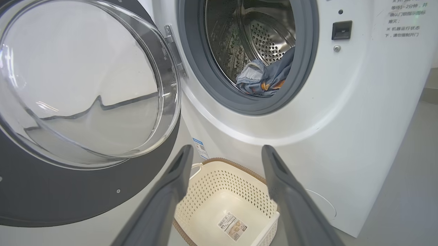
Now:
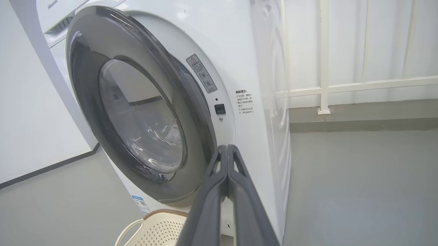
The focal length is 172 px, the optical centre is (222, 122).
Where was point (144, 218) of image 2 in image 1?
[203, 163]
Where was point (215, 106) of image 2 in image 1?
[335, 25]
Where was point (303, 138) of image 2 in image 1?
hidden
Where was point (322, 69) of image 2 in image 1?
out of view
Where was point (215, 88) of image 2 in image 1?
out of view
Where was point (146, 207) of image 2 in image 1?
[204, 152]
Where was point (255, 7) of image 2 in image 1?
out of view
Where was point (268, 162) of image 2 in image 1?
[407, 131]
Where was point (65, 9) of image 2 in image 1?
out of view
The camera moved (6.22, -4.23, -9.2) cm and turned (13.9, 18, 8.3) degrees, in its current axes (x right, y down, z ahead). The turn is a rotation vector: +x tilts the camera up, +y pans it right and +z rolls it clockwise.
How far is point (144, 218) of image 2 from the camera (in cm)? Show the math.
Match in image 1: (203, 163)
Lens distortion: small
With the camera's turn undone = (203, 163) rotated by (-13.9, -18, -8.3) degrees = (150, 225)
Disparity in y = 225 - 218 = 7 px, too small to triangulate
Estimated depth ~ 52.7 cm
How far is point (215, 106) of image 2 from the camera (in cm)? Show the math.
Match in image 1: (335, 25)
Lens distortion: small
With the camera's turn undone = (335, 25) rotated by (-13.9, -18, -8.3) degrees = (254, 74)
Disparity in x = 254 - 215 = 39 px
Pixels from centre = 254 - 222 = 32 px
Depth = (focal length * move right - pixels from centre * move ahead) / disparity = (172 * 6.22 - 32 * (-9.2)) / 39 = (1069.84 - (-294.4)) / 39 = 1364.24 / 39 = 35.0 cm
